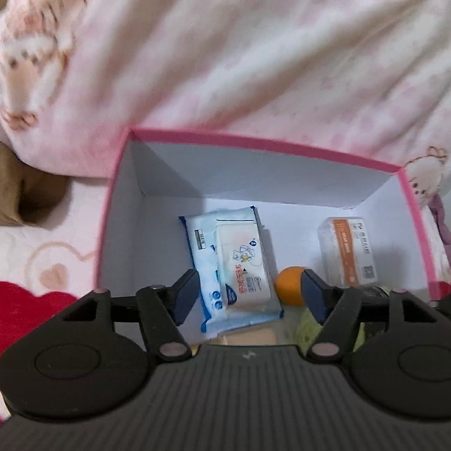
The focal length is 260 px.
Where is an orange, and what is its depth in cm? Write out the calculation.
Pixel: (289, 284)
Edges: (289, 266), (289, 305)
Size in the image = 305 - 266 = 39 px
Physical size ≈ 3.9 cm
Distance from the camera = focal length · physical size / size in the image = 260 · 3.9 / 39 = 26.0 cm
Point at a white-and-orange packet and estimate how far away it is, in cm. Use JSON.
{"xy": [347, 255], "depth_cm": 27.8}
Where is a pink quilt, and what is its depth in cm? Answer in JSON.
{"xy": [245, 69], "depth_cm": 19.5}
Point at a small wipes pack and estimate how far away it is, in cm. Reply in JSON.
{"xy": [245, 267], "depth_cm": 23.8}
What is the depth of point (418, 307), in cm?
7.6
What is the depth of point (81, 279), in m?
0.223
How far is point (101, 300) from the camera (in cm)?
8.1
